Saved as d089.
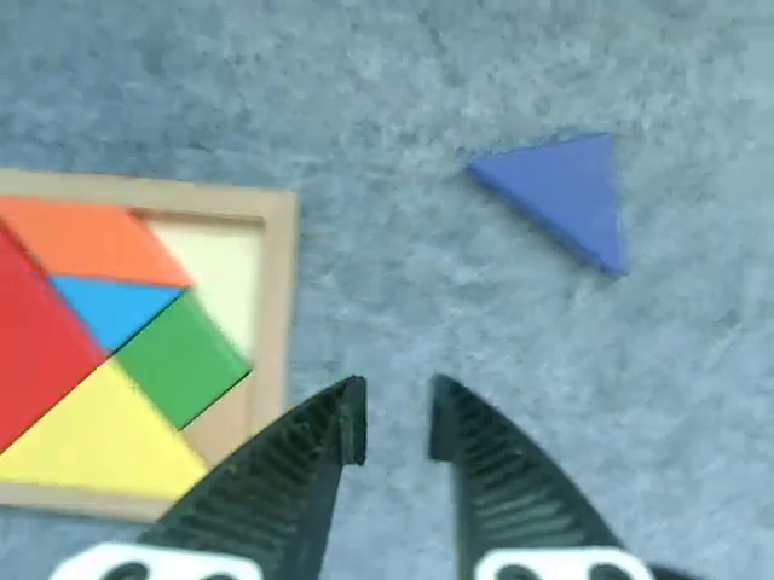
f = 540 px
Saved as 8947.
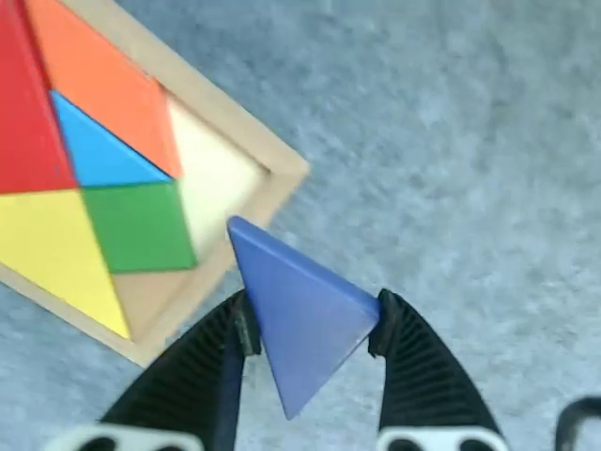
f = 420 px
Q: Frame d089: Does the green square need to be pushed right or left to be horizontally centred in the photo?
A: right
